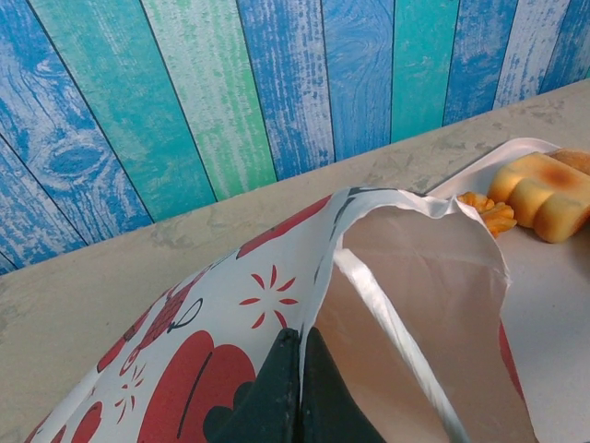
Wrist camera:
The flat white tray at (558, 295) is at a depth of 34.1 centimetres.
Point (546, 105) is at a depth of 56.2 centimetres.
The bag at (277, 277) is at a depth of 11.5 centimetres.
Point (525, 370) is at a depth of 30.0 centimetres.
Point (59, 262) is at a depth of 46.9 centimetres.
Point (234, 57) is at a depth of 41.7 centimetres.
